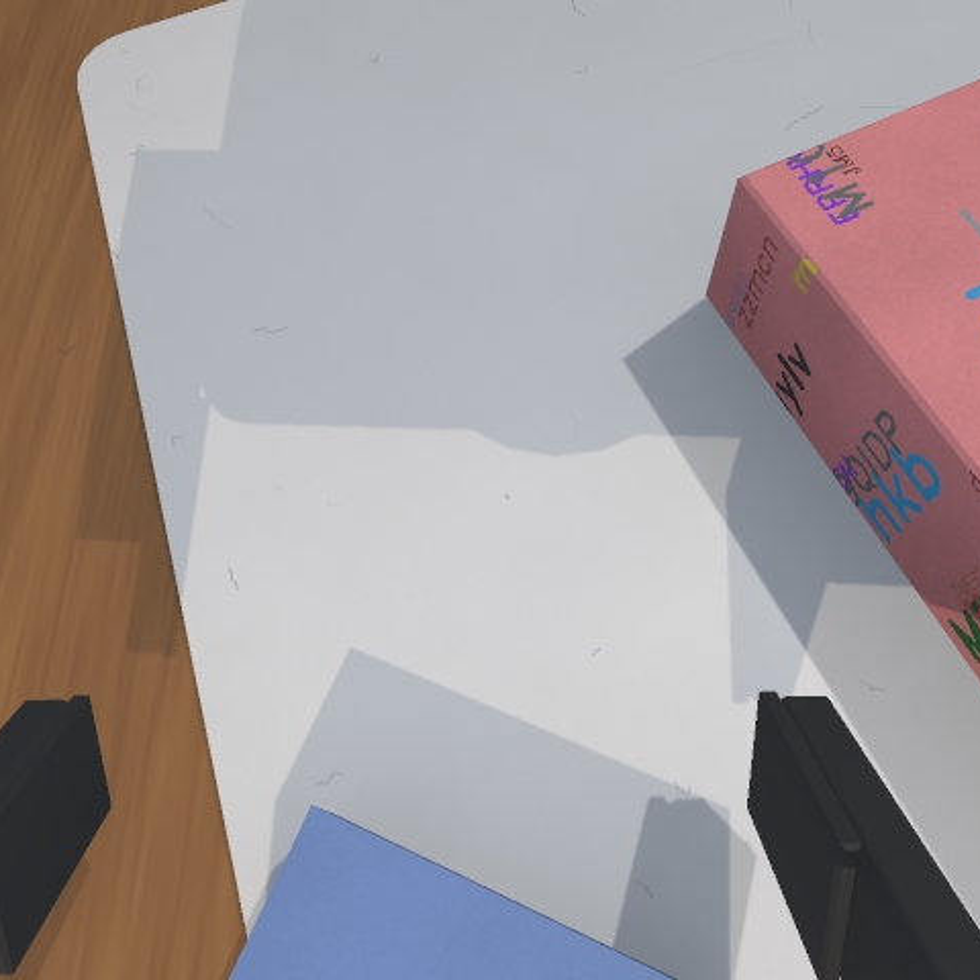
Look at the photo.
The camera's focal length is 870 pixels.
At what distance from the camera does the spot at pixel column 615, row 450 appear (mm)? A rough figure will do. Answer in a sentence. It's roughly 158 mm from the lens.
At what distance from the camera does the spot at pixel column 944, row 491 appear (mm)? A rough figure will do. Answer in a sentence. It's roughly 124 mm from the lens.
At what distance from the camera does the spot at pixel column 909, row 3 appear (mm)? A rough figure will do. Answer in a sentence. It's roughly 199 mm from the lens.
how much to nudge the hand left or right for the spot at pixel column 944, row 491
Use mm. A rough figure will do. Reply in plain English. Roughly 73 mm right for the spot at pixel column 944, row 491.
Horizontally speaking, is the spot at pixel column 909, row 3 right of the tool tip? (Y/N) Y
